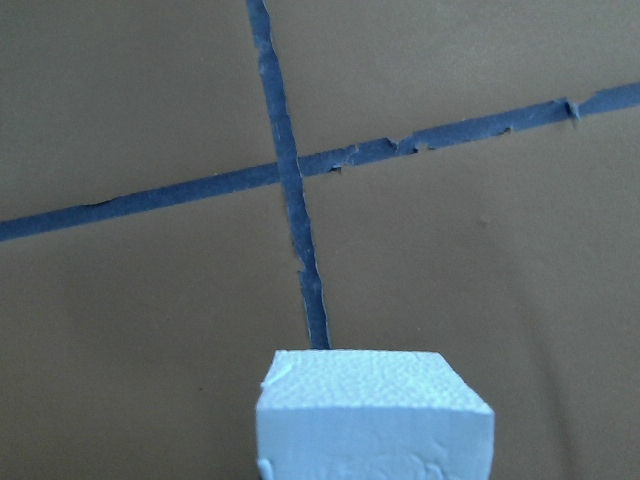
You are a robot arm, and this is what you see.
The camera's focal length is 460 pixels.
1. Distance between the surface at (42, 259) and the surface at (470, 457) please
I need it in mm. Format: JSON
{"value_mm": 223}
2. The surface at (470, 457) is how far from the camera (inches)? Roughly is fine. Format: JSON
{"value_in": 3}
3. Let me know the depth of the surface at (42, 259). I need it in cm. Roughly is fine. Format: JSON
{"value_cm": 23}
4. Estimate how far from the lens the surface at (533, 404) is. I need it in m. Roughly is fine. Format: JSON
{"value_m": 0.20}
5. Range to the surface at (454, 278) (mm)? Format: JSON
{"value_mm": 204}
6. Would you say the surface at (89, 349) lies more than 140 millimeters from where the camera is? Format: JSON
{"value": true}
